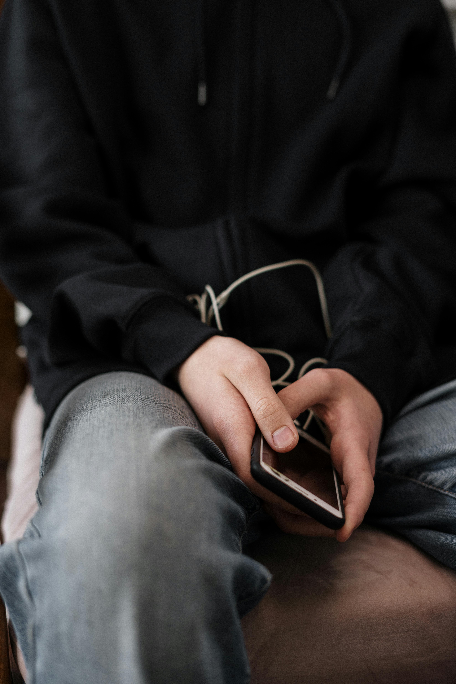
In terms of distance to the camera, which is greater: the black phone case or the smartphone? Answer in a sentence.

Of the black phone case and the smartphone, the more remote from the camera is the smartphone.

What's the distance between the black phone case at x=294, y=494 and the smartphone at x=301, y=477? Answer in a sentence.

The actual distance between the black phone case at x=294, y=494 and the smartphone at x=301, y=477 is close to 6.7 centimeters.

